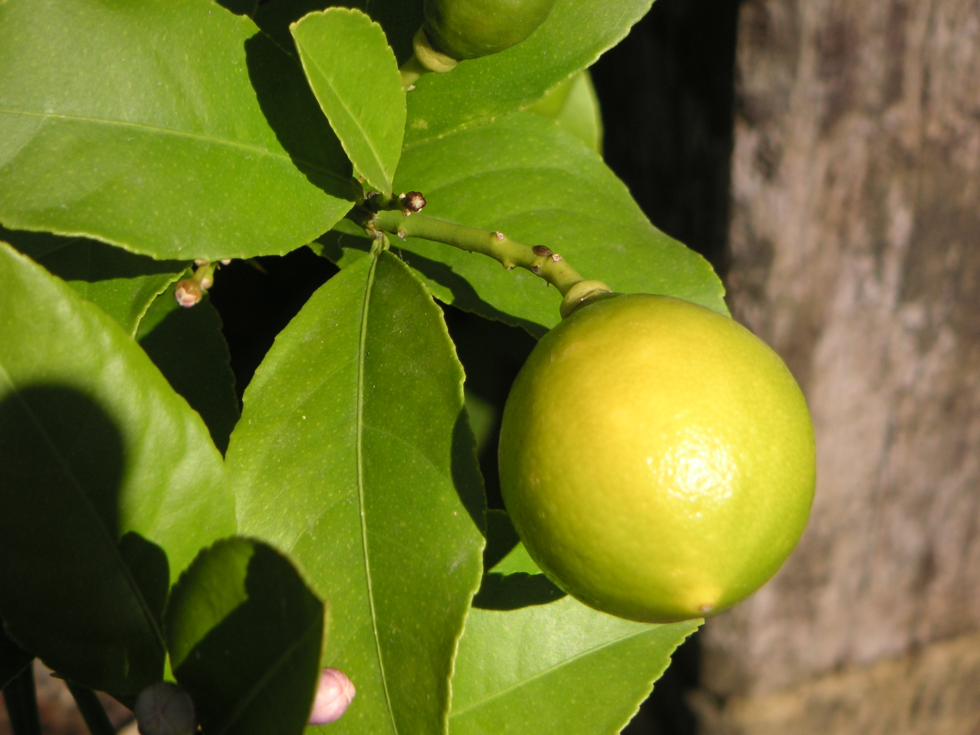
What's the minimum gripper opening that fits around the fruit stem near (482, 244)? -> 0.2 inches
Let me check the distance from the citrus leaf near (533, 213) to the pink bud near (331, 697). -> 5.0 inches
Give me the longest visible dimension of the fruit stem near (482, 244). -> 2.1 inches
How much is the distance from the green lime fruit near (658, 459) to the fruit stem near (482, 244)? -> 2.6 inches
Across, is the green lime fruit near (658, 459) bigger than 3.2 inches? Write 1 for yes and 0 for no. -> 0
The citrus leaf near (533, 213) — depth? -> 12.3 inches
